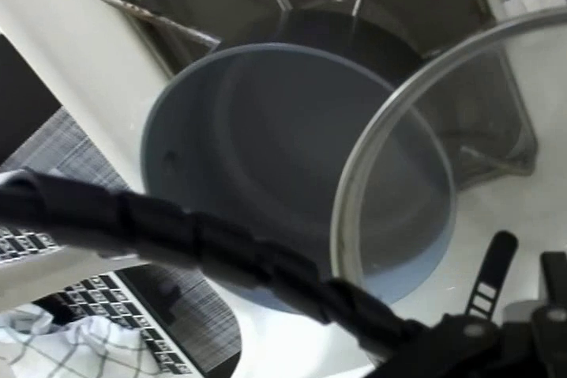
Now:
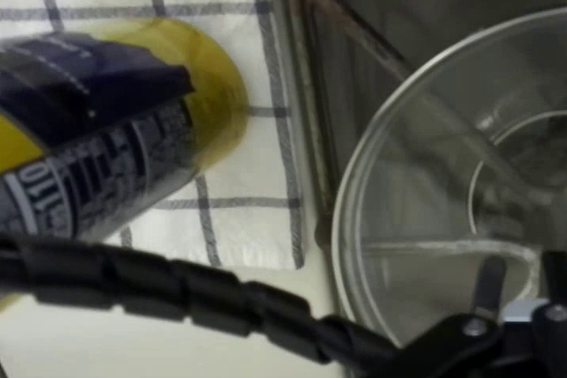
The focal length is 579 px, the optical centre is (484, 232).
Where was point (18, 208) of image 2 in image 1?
out of view
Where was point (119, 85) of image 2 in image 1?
out of view
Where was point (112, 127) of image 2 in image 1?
out of view
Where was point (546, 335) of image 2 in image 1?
on the gripper
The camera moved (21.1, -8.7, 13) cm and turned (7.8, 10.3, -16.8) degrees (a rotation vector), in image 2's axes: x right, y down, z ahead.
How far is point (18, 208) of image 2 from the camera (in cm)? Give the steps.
Match in image 1: out of view, so can't triangulate
Depth by eye ~ 11.7 cm
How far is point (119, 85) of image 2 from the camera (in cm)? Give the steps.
Match in image 1: out of view, so can't triangulate
Depth by eye ~ 15.6 cm
